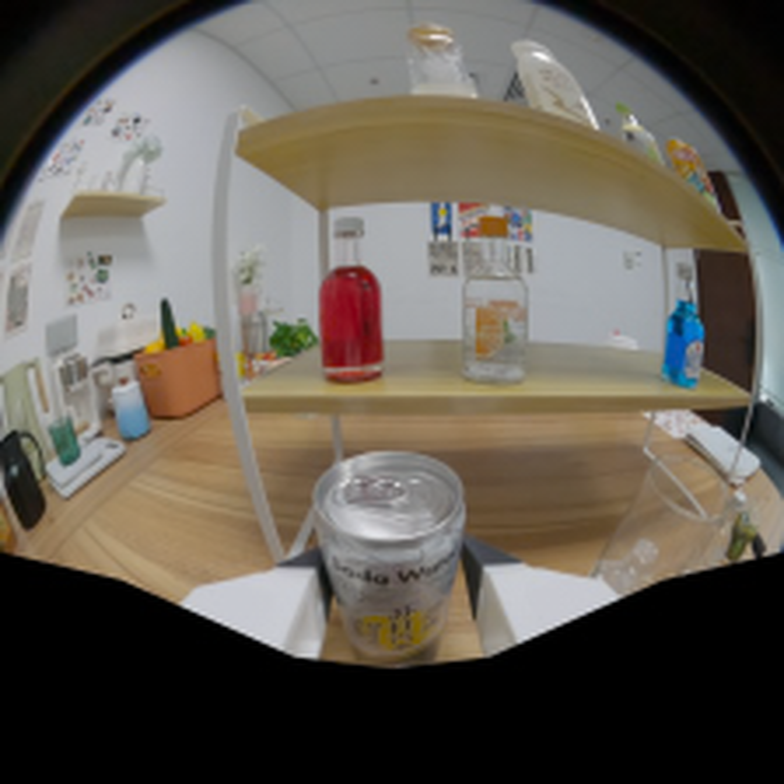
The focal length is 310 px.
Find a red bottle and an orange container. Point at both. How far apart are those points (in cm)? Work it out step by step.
Red bottle: pixel (348, 299), depth ≈ 16.2 cm
Orange container: pixel (176, 383), depth ≈ 51.2 cm
Offset across the image ≈ 41.7 cm
Depth offset = 51.2 − 16.2 = 35.0 cm
Distance = √(offset across the image² + depth offset²) = √(41.7² + 35.0²) = 54.4 cm
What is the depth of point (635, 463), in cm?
32.6
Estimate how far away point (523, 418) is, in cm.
51.3
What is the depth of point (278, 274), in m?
1.709
